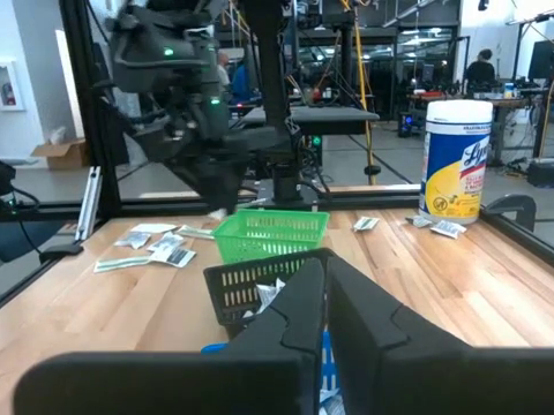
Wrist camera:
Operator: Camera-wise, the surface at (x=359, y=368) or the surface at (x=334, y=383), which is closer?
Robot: The surface at (x=359, y=368)
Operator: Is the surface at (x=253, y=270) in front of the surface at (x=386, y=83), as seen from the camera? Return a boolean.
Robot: True
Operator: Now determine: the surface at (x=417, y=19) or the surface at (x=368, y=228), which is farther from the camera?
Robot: The surface at (x=417, y=19)
